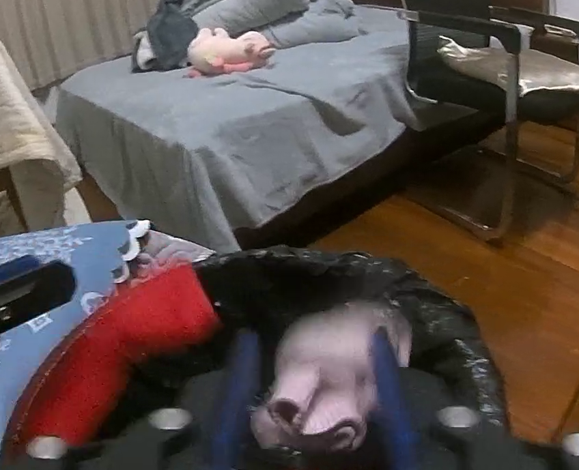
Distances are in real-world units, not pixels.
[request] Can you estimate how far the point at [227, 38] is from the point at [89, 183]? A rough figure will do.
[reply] 4 feet.
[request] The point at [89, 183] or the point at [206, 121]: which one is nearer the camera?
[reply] The point at [206, 121].
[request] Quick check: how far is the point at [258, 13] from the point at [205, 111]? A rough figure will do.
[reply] 3 feet.
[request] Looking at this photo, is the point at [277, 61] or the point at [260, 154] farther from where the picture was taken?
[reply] The point at [277, 61].
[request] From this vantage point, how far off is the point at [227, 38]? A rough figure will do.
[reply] 4 feet.
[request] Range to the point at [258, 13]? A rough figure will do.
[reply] 5 feet.
